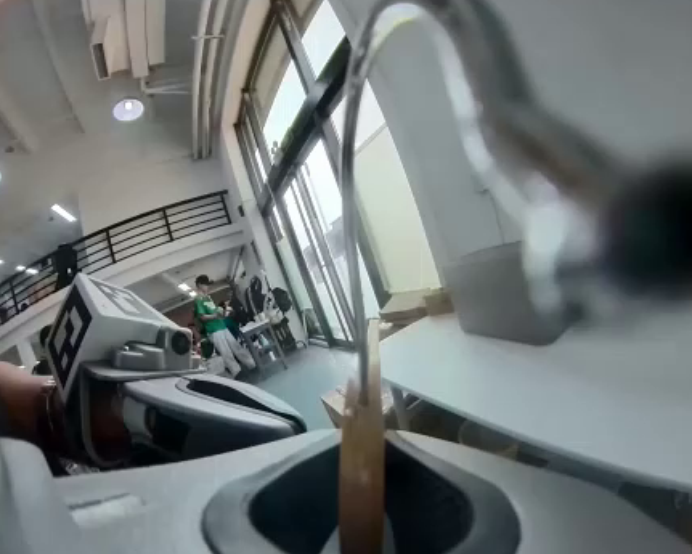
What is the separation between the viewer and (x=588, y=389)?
11.04 inches

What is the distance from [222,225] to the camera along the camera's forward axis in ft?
16.268

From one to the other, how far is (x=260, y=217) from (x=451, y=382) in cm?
461.2

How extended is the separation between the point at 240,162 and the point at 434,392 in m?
5.261

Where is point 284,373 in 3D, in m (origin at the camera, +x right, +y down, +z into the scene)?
(-0.903, 1.373, 3.298)

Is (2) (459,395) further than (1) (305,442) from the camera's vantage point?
Yes

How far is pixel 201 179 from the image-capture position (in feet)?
16.007

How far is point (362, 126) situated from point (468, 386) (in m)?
2.087

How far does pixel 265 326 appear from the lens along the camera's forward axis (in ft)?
11.401

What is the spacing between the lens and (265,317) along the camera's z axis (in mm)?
3624

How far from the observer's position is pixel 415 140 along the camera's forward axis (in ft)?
3.809

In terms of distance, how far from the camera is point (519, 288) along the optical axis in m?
0.499

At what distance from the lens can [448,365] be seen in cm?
59.5

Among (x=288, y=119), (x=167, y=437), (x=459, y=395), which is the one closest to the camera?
(x=167, y=437)

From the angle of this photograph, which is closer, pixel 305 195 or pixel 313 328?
pixel 305 195

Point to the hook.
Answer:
(448, 47)

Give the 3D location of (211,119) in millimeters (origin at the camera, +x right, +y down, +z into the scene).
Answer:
(-2822, -3320, 4413)

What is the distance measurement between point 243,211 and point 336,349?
10.101 feet
